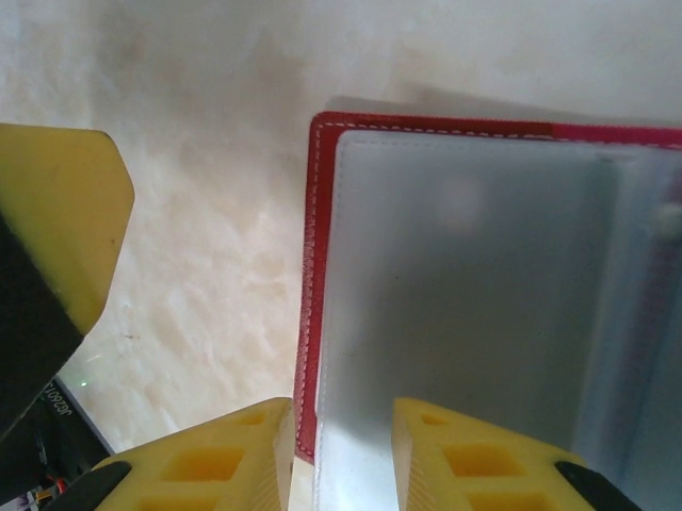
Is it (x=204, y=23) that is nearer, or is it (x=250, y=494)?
(x=250, y=494)

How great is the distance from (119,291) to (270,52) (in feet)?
0.431

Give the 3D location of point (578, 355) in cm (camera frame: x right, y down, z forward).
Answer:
(4.7, 1.9, 8.3)

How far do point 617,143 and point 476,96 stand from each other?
1.17 inches

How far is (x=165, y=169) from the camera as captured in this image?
0.158m

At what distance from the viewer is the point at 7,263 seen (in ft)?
0.188

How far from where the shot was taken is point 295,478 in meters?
0.145

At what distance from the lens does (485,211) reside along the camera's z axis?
8.5cm

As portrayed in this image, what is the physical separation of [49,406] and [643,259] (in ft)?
0.962

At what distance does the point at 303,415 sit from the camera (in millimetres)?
136

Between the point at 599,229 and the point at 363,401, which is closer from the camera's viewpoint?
the point at 599,229

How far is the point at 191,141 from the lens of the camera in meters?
0.147

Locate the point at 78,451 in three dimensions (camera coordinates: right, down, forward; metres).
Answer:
(-0.147, 0.108, 0.232)

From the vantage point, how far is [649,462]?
0.082 meters

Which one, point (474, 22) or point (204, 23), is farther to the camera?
point (204, 23)

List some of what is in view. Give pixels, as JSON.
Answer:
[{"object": "grey-blue clear pocket leaf", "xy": [469, 277]}]

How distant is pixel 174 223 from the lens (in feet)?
0.526

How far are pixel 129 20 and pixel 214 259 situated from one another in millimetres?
96
